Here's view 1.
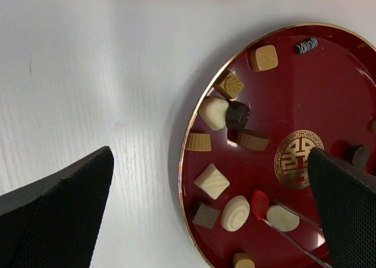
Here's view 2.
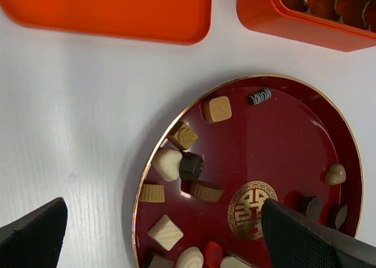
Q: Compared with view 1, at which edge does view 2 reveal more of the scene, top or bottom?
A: top
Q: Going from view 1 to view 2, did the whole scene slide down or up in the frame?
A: down
